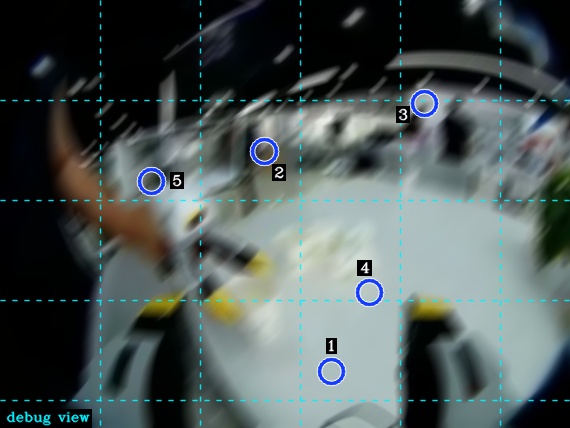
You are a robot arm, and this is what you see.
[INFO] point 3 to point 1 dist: 5.44 m
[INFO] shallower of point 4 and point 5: point 4
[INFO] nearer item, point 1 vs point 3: point 1
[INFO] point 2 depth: 5.43 m
